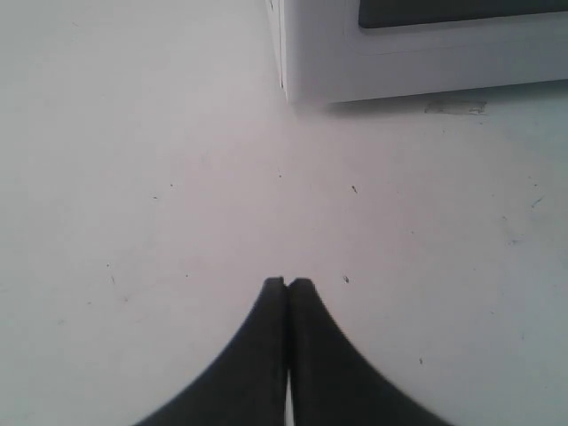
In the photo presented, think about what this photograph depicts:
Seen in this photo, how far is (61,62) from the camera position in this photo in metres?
0.444

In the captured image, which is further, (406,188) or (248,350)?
(406,188)

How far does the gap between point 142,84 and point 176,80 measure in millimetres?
31

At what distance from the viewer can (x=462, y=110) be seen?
359 mm

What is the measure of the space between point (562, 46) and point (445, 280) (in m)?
0.195

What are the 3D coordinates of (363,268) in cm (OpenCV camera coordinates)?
(4.7, 4.4, 25.7)

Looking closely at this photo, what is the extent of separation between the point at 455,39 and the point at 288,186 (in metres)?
0.149

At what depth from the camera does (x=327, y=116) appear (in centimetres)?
36.5

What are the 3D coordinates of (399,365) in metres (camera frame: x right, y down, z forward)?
(0.057, 0.084, 0.215)

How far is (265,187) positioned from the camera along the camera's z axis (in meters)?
0.310

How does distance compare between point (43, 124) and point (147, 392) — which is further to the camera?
point (43, 124)

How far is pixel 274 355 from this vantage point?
0.261 feet

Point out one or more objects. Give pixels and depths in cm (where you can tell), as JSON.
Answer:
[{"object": "microwave", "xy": [399, 53]}, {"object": "bare white table", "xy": [178, 177], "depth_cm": 32.0}]

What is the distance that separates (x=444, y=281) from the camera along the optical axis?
0.247 metres

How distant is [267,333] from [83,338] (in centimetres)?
18.2

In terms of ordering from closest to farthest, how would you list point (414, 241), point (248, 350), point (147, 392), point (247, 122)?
1. point (248, 350)
2. point (147, 392)
3. point (414, 241)
4. point (247, 122)

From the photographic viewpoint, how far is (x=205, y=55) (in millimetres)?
448

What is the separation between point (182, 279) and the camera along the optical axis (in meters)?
0.256
